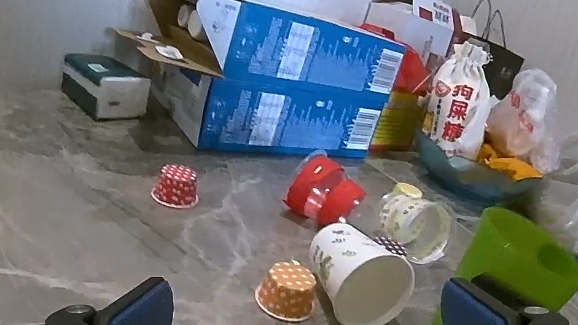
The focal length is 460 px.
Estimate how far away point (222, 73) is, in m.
0.56
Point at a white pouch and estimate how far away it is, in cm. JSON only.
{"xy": [459, 105], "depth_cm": 69.2}
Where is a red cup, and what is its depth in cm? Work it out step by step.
Pixel: (322, 188)
Edge pixels: (296, 174), (350, 213)
Apparent size = sqrt((350 - 296)^2 + (213 - 174)^2) = 67 px
Real size ≈ 7.0 cm
Distance = focal length * real size / apparent size = 460 * 7.0 / 67 = 48.1 cm
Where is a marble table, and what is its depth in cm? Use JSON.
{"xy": [91, 210], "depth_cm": 40.0}
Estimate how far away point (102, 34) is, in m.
0.68
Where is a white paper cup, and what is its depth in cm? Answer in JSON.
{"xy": [361, 277], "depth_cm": 33.8}
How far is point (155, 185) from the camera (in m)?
0.48
